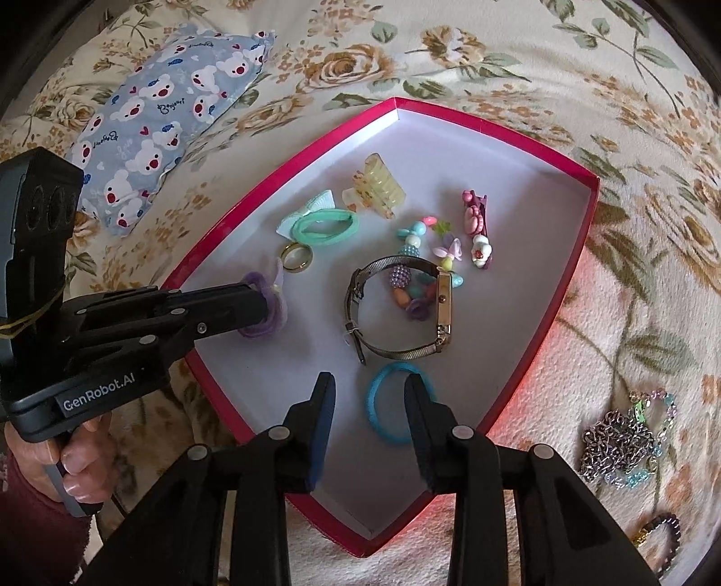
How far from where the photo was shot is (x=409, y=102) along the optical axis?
0.22 m

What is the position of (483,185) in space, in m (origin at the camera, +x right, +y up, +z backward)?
(0.090, 0.094, -0.184)

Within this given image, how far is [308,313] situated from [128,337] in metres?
0.10

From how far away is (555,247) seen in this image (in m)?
0.15

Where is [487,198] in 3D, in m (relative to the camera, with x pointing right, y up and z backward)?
(0.089, 0.081, -0.178)

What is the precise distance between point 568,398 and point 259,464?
5.63 inches

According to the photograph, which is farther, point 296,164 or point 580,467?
point 296,164

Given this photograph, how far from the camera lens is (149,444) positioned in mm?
136

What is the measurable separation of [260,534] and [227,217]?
201 millimetres

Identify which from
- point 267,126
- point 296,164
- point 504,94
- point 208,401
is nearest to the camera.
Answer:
point 208,401

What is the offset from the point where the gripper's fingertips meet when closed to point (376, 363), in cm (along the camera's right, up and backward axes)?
(0.4, 0.8, -1.3)

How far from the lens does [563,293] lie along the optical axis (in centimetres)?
11.3

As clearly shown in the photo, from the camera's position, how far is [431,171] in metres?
0.20

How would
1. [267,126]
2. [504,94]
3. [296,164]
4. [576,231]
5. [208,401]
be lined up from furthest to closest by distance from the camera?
[267,126]
[504,94]
[296,164]
[208,401]
[576,231]

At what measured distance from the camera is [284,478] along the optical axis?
0.204 ft

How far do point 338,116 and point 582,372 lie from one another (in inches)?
14.34

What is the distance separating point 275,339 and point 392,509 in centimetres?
11.7

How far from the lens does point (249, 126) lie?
36.9 cm

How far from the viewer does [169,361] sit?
0.275 ft

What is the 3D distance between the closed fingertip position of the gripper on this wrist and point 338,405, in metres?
0.02

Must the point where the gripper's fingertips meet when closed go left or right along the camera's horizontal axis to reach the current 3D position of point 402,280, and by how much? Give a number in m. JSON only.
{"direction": "right", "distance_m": 0.019}

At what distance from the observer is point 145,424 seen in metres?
0.15

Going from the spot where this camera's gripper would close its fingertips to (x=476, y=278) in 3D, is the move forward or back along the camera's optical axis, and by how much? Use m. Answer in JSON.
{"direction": "forward", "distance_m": 0.023}

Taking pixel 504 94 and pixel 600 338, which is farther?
pixel 504 94

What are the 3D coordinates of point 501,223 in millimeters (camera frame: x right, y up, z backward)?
(92, 58, -166)

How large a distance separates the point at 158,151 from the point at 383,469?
58.8 cm

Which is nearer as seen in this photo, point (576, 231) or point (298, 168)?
point (576, 231)
